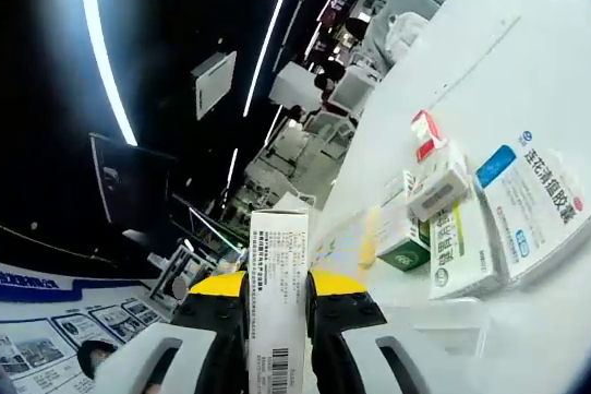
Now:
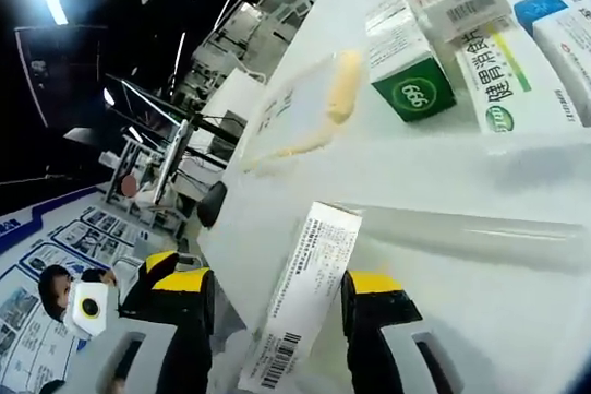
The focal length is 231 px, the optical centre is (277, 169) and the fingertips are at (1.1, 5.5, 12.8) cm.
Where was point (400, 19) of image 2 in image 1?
[399, 201]
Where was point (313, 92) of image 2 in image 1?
[348, 243]
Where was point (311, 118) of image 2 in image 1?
[347, 265]
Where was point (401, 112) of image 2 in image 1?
[398, 267]
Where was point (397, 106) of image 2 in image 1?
[394, 265]
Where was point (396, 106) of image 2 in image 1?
[394, 265]
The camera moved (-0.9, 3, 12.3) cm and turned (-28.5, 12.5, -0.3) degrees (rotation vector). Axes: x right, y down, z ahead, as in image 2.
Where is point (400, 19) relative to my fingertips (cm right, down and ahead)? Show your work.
Match in image 1: (399, 201)
Lens distortion: too large to triangulate
Depth by eye ≈ 13.7 cm
Right of the camera ≈ 9.9 cm
Down from the camera ≈ -12.1 cm
Offset = (right, down, depth) - fingertips = (9.9, -12.1, 13.7) - (1.1, 5.5, 12.8) = (8.8, -17.6, 0.9) cm
Between the fingers? no
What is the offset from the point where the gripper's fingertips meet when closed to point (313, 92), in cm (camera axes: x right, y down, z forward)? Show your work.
Match in image 1: (348, 243)
Lens distortion: too large to triangulate
Depth by eye ≈ 29.7 cm
Right of the camera ≈ 4.9 cm
Down from the camera ≈ -10.5 cm
Offset = (right, down, depth) - fingertips = (4.9, -10.5, 29.7) - (1.1, 5.5, 12.8) = (3.8, -16.0, 16.9) cm
Between the fingers? no
